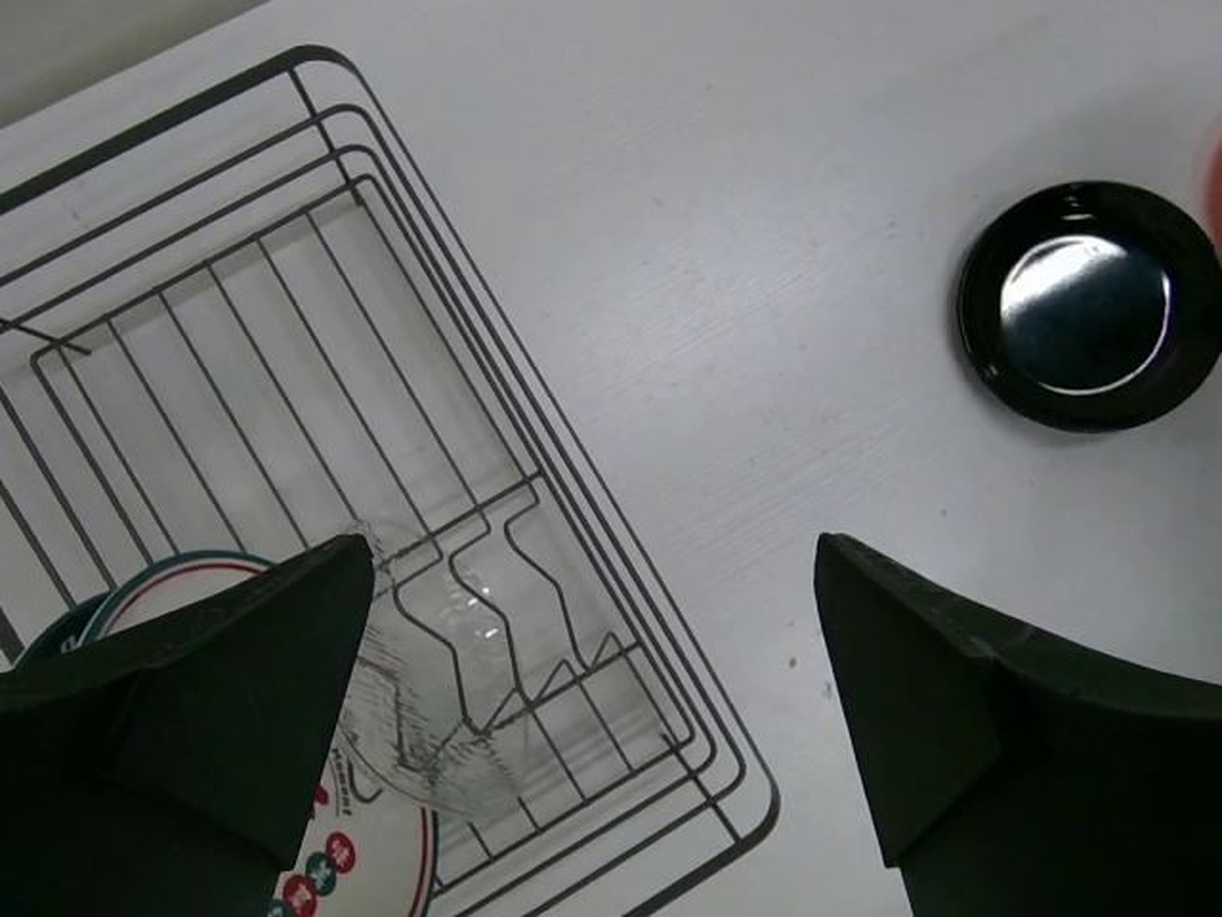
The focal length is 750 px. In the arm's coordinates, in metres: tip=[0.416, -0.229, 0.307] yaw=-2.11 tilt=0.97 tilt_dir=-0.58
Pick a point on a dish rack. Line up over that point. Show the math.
Dish rack: pixel (260, 352)
Going straight down, the gripper lands at: (573, 537)
Error right in the image ≈ -0.178 m
Error up in the image ≈ 0.105 m
Image right, in the arm's axes = (cos(yaw), sin(yaw)) = (cos(-2.11), sin(-2.11)) = (-0.513, -0.858)
Image up, in the arm's axes = (-sin(yaw), cos(yaw)) = (0.858, -0.513)
Move = error right · image right + error up · image up = -0.178 · (-0.513, -0.858) + 0.105 · (0.858, -0.513) = (0.181, 0.099) m
Target = tip + move = (0.416, -0.229) + (0.181, 0.099) = (0.597, -0.130) m
Distance to move = √(0.181² + 0.099²) = 0.206 m
Lined up before moving (within 0.02 m)? 0.206 ≥ 0.02, so no
